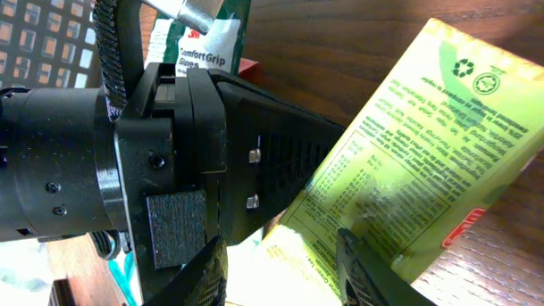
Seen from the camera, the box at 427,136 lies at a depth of 0.087 meters.
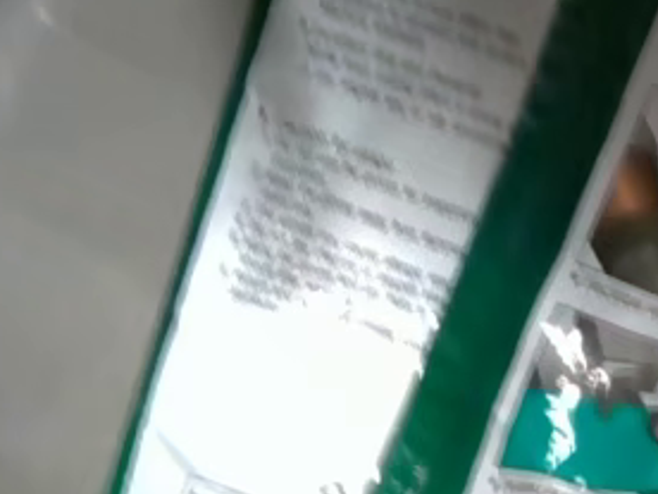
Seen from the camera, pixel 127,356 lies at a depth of 0.180 meters.
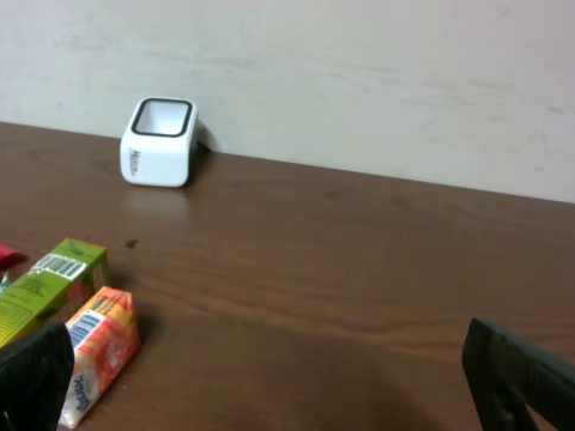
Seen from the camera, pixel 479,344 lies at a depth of 0.094 meters.
